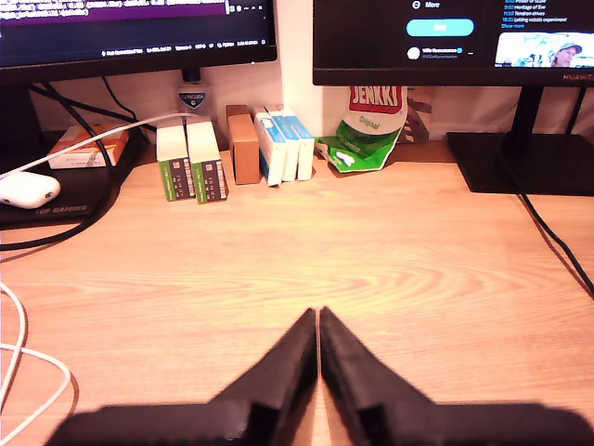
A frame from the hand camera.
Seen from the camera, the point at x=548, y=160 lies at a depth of 52.4 centimetres.
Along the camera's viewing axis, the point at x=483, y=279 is 34.4 centimetres out.
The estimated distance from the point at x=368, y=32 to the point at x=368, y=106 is 11.0 centimetres.
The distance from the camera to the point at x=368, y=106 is 53.6 centimetres.
